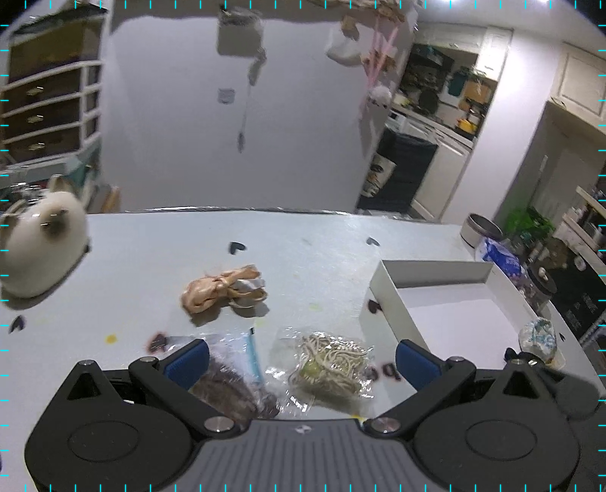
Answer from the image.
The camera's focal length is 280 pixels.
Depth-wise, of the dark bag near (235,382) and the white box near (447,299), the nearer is the dark bag.
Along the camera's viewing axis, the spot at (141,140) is 32.9 in out.
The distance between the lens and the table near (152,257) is 14.5 in.
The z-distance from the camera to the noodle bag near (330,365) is 10.5 in.
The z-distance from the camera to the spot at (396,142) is 46.6 in.
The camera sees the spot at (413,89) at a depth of 100.8 in.
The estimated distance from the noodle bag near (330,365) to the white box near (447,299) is 11.4 in.
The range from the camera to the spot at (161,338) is 11.1 in.
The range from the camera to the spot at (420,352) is 4.4 in.
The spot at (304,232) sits 19.7 in from the camera.
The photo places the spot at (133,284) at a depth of 12.8 in.
